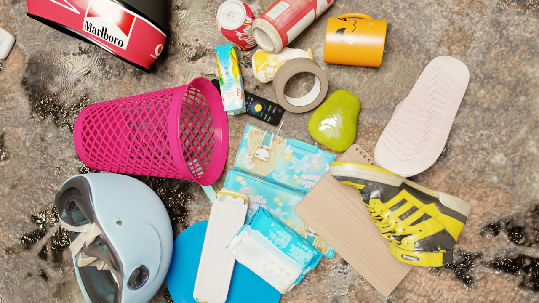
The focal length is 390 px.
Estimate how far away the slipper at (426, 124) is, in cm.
65.5
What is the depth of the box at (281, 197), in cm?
69.0
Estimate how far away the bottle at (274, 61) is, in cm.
70.0
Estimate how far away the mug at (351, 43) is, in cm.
67.8
